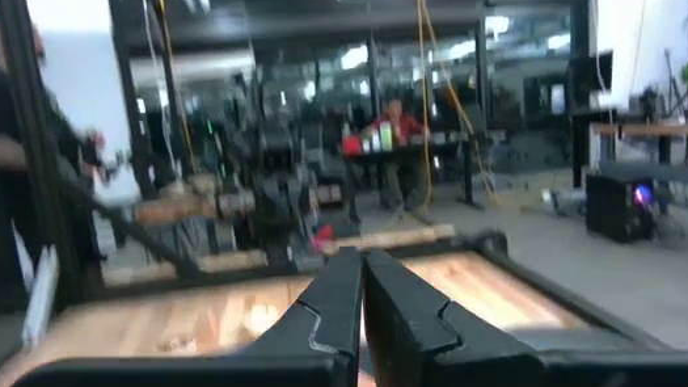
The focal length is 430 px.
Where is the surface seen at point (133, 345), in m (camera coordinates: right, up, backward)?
(-0.285, -0.205, -0.559)

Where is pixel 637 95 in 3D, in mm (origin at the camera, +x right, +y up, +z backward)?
(2496, 835, -3705)

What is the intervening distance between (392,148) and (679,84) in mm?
2335

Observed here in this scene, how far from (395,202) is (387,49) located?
1611mm

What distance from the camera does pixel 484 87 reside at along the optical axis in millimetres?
4567

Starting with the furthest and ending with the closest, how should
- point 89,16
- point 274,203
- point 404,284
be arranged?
point 89,16 > point 274,203 > point 404,284

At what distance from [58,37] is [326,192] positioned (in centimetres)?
382.3

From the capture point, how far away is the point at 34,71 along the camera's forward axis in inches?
26.12

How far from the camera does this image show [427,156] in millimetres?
4568

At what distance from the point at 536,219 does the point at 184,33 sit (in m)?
4.091

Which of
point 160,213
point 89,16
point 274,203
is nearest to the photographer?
point 274,203

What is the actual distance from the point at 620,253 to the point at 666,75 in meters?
1.588

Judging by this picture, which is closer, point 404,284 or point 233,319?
point 404,284

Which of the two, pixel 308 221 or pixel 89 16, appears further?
pixel 89 16

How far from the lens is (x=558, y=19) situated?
14.528 ft

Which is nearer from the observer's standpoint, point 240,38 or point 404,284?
point 404,284

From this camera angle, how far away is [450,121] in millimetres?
4624

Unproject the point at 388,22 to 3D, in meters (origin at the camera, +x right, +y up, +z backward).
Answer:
(0.460, 1.772, -4.467)

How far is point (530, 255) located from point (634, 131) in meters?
1.258

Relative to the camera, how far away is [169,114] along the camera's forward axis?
3.909m

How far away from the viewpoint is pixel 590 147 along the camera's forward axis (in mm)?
4246

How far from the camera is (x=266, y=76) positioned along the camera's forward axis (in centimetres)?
450.3

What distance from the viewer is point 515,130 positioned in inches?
182.15
